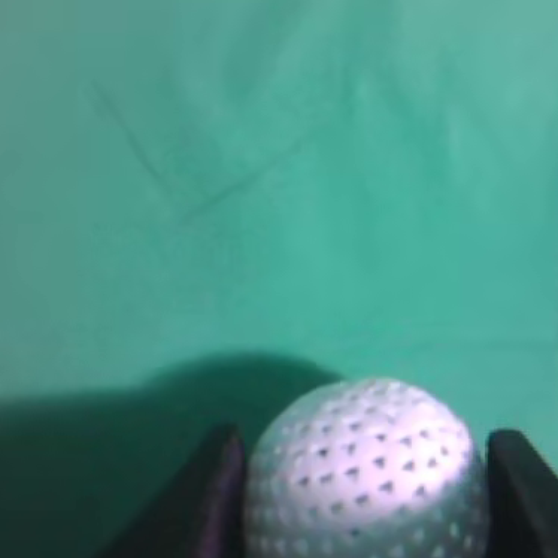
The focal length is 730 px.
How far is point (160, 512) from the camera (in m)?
0.09
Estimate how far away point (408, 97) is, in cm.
13.9
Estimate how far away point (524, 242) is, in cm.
14.5
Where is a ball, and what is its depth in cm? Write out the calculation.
Position in the image: (369, 518)
Opposite edges: (246, 522), (486, 498)
Span in pixels = √((486 - 246)² + (522 - 498)²) = 241 px
Physical span ≈ 3.4 cm
Distance = focal length × physical span / span in pixels = 730 × 3.4 / 241 = 10.3 cm
